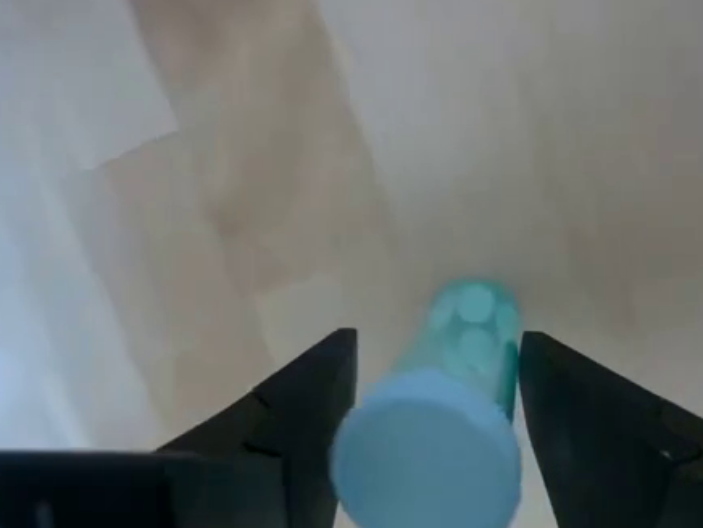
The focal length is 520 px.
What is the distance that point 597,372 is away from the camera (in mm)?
80

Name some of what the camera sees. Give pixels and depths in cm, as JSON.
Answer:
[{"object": "small bottle", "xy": [428, 452], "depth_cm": 7.2}]

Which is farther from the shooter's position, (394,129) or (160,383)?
(160,383)

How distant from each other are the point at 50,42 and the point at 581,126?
0.141m

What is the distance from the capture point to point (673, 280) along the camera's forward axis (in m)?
0.108

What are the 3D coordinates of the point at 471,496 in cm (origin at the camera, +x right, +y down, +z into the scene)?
(1.7, 3.3, 7.2)

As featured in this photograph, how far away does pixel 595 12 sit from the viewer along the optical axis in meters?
0.101

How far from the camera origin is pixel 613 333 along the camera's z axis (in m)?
0.115

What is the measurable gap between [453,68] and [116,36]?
0.295 ft

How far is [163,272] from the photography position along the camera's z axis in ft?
0.510

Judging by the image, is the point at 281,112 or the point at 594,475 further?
the point at 281,112

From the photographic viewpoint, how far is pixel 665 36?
0.098 m

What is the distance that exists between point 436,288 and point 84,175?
10.7cm

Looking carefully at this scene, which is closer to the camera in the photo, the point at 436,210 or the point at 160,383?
the point at 436,210

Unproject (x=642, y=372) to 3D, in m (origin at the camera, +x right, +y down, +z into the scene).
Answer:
(0.067, 0.025, 0.115)

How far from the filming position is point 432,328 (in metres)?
0.107

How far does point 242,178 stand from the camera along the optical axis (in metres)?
0.139

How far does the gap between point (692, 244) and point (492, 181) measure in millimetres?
44
